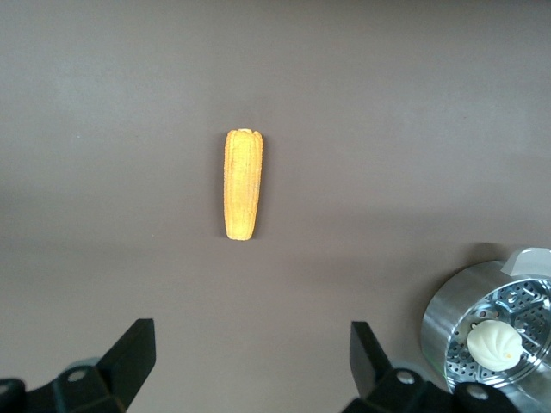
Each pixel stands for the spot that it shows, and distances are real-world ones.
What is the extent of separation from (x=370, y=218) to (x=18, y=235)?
20.73 inches

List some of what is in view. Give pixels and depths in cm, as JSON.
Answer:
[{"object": "yellow-orange corn cob", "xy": [242, 184], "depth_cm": 44.6}]

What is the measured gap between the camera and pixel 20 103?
45.3 centimetres

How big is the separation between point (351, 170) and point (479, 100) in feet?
0.706

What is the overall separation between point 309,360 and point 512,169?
1.461 feet

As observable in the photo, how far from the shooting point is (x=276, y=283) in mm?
524

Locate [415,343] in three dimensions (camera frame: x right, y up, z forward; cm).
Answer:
(23.3, -23.0, 55.9)

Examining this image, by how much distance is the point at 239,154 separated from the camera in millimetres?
438

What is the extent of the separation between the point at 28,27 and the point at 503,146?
692 mm

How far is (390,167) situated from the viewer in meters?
0.500

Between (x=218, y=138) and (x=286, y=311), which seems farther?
(x=286, y=311)

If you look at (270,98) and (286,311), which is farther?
(286,311)

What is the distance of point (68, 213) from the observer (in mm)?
485

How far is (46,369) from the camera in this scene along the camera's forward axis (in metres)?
0.529

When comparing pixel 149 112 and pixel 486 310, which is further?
pixel 486 310

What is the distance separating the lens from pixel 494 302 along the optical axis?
0.549 metres

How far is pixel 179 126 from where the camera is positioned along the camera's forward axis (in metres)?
0.471

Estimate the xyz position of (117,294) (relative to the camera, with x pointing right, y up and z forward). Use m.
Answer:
(-0.248, -0.135, 0.512)
